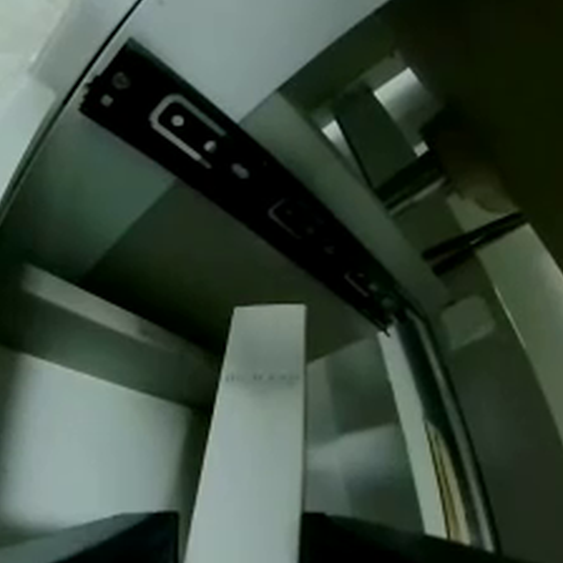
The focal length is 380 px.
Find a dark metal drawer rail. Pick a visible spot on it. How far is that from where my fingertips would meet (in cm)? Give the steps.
Where the fingertips would meet: pixel (210, 510), depth ≈ 10.7 cm
Dark metal drawer rail: pixel (237, 164), depth ≈ 13.8 cm
Ahead = object depth - fingertip depth = 13.8 - 10.7 = 3.1 cm
Right of the fingertips ≈ 0.8 cm
Down from the fingertips ≈ -11.6 cm
Straight-line distance = √(ahead² + right² + down²) = √(3.1² + 0.8² + (-11.6)²) = 12.0 cm
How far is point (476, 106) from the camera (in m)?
0.22
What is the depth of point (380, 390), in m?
0.48
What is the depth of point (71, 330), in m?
0.18
